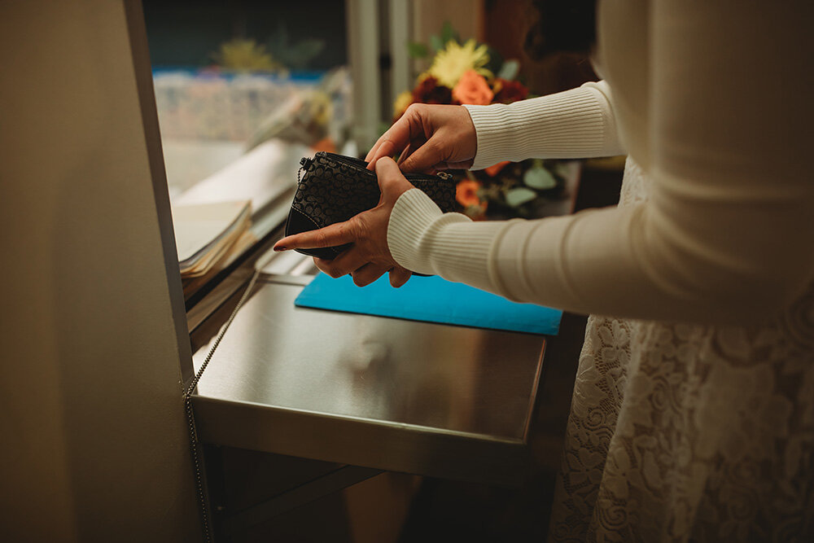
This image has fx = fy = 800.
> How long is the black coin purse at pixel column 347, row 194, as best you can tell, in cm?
15.3 centimeters
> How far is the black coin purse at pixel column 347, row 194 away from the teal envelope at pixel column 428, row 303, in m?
0.205 meters
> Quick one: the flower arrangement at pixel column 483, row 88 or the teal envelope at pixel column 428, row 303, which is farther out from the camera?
the flower arrangement
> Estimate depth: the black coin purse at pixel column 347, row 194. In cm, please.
76.1 centimeters
